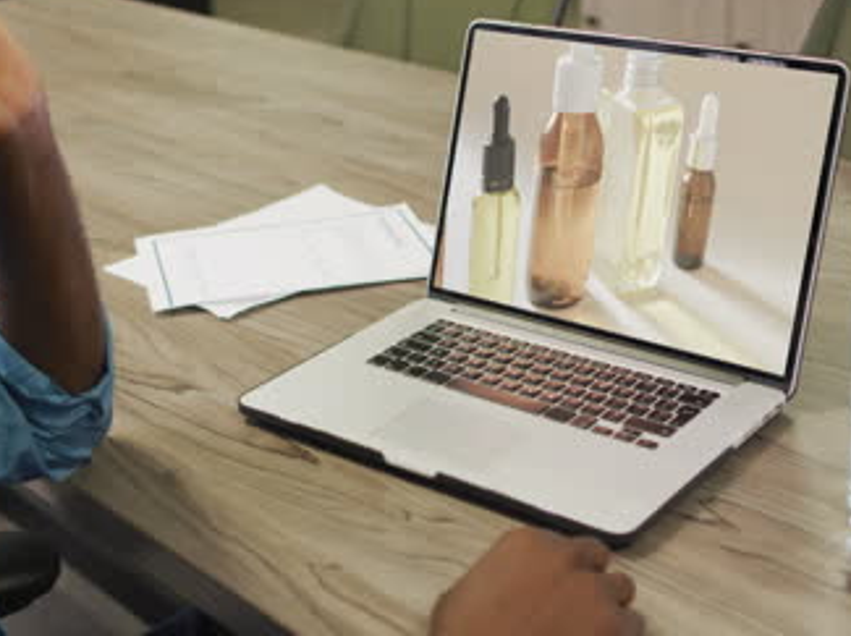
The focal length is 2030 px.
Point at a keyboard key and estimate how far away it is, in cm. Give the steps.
Pixel: (496, 396)
Edge pixels: (446, 383), (545, 406)
Span in the image = √((545 - 446)² + (406 - 383)²) = 102 px
Actual span ≈ 7.1 cm
Depth = focal length · actual span / span in the image = 2030 · 7.1 / 102 = 141.3 cm
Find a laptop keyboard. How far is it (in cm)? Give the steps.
Pixel: (548, 383)
Edge pixels: (373, 357), (695, 417)
Span in the image = √((695 - 373)² + (417 - 357)²) = 328 px
Actual span ≈ 22.9 cm
Depth = focal length · actual span / span in the image = 2030 · 22.9 / 328 = 141.7 cm
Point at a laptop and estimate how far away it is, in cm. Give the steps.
Pixel: (593, 278)
Edge pixels: (409, 477), (802, 58)
Span in the image = √((802 - 409)² + (477 - 58)²) = 574 px
Actual span ≈ 40.4 cm
Depth = focal length · actual span / span in the image = 2030 · 40.4 / 574 = 142.9 cm
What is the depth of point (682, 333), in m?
1.430
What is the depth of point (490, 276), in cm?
152.0
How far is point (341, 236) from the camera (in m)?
1.724
